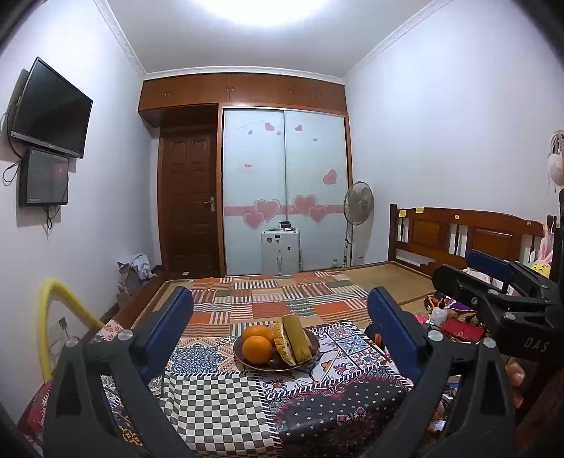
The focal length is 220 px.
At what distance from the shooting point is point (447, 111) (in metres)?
1.041

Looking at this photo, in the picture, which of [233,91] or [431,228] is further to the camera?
[233,91]

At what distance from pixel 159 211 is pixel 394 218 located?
280.9 cm

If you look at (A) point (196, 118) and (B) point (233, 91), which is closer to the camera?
(B) point (233, 91)

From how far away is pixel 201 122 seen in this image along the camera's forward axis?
258.0cm

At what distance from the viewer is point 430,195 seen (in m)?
1.368

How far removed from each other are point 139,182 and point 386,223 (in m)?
2.767

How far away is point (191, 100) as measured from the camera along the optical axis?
203.4cm

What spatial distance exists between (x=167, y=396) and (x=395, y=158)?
211.2 cm

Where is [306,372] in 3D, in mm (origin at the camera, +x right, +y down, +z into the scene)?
(52, 296, 384)

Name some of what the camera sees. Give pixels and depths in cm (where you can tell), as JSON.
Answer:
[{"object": "dark round plate", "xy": [241, 358], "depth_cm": 41.0}, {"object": "patchwork cover", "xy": [276, 297], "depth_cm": 122.5}, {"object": "cloth", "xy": [216, 401], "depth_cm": 29.5}, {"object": "yellow tube", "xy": [43, 318]}, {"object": "fan", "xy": [358, 204], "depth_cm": 202.5}, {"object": "yellow-green corn cob", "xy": [296, 337], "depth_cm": 40.6}]

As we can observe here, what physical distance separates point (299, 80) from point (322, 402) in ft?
9.520

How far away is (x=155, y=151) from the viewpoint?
8.434ft

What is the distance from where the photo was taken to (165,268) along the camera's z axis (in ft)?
9.043

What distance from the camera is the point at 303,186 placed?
8.003ft

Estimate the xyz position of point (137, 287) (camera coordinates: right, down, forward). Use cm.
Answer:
(-133.3, 54.2, 168.4)

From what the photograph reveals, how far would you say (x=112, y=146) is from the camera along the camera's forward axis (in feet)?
4.887

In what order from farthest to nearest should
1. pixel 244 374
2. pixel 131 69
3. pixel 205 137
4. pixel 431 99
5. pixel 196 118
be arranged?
pixel 205 137 > pixel 196 118 > pixel 131 69 > pixel 431 99 > pixel 244 374
